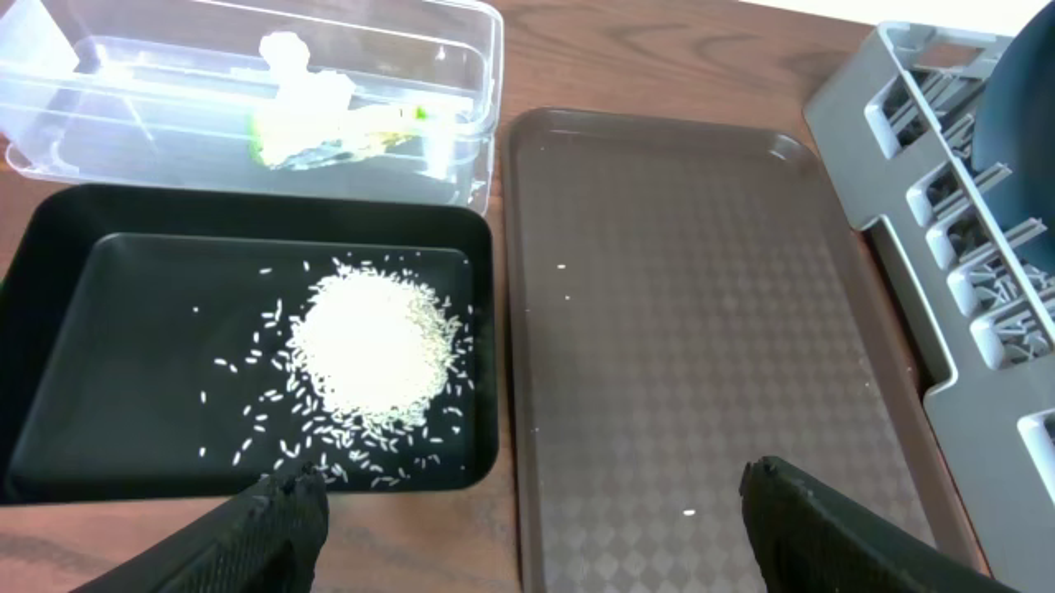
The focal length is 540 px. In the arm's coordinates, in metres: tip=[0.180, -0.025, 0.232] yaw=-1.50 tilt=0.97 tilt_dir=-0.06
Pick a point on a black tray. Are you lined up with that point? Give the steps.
Black tray: pixel (137, 294)
Spot straight below the gripper: (444, 556)
Offset right in the picture: about -0.205 m
Offset up in the picture: about 0.144 m
Picture right, in the arm's axes = (cos(yaw), sin(yaw)) = (cos(-1.50), sin(-1.50)) = (0.071, -0.997)
Picture up, in the arm's axes = (-sin(yaw), cos(yaw)) = (0.997, 0.071)
Move = offset right * picture right + offset up * picture up = -0.205 * (0.071, -0.997) + 0.144 * (0.997, 0.071) = (0.129, 0.215) m
Target = tip + move = (0.180, -0.025) + (0.129, 0.215) = (0.309, 0.190) m
Length of the move = sqrt(0.129^2 + 0.215^2) = 0.251 m
Lined up (within 0.02 m)? 0.251 >= 0.02, so no
